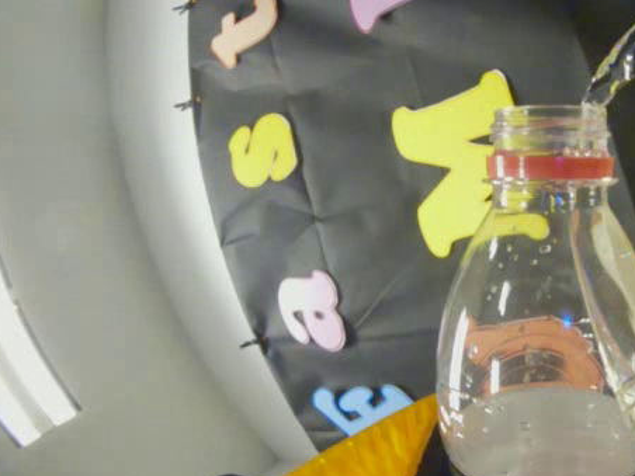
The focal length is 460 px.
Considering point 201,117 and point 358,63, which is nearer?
point 358,63

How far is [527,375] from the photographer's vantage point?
0.087 meters

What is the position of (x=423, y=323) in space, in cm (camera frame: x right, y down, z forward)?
(23.8, 23.0, 104.9)

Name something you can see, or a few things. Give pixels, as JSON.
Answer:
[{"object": "red neck ring", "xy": [551, 169]}]

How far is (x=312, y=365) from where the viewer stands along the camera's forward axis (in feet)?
4.455

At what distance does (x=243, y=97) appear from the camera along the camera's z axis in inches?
51.19

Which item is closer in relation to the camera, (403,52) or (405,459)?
(405,459)

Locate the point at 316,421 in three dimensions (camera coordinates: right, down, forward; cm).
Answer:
(-6.3, 67.6, 142.9)

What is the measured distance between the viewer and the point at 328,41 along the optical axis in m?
1.055

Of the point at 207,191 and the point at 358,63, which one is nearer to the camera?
the point at 358,63

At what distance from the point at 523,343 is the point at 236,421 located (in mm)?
1847

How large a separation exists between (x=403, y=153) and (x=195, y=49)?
0.927 meters

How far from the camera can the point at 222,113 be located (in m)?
1.376

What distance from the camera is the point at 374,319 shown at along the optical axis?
45.17 inches

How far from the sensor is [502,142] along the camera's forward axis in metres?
0.093

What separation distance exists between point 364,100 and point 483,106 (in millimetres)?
299

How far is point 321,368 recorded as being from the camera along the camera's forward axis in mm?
1337

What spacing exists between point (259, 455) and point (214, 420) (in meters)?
0.271
